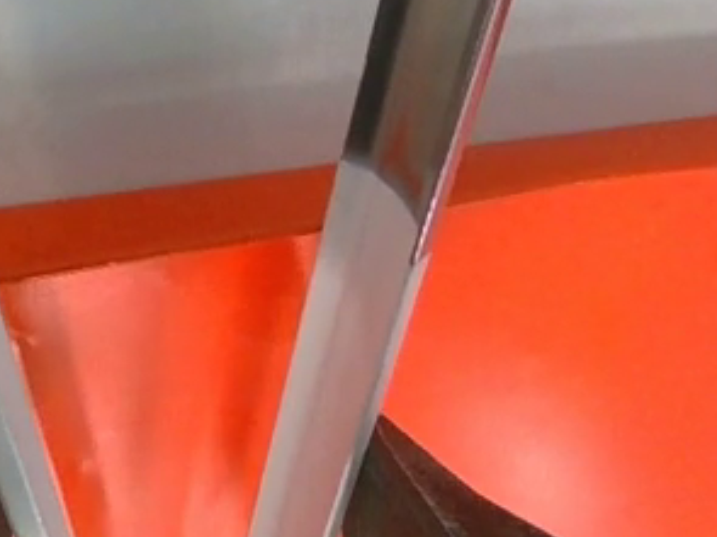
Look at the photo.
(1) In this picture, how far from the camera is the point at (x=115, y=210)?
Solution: approximately 13.3 centimetres
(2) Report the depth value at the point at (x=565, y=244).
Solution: approximately 16.8 centimetres
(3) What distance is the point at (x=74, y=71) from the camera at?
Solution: approximately 12.2 centimetres
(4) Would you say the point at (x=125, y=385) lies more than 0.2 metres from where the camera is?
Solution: no
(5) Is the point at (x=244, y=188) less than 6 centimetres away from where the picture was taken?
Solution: no
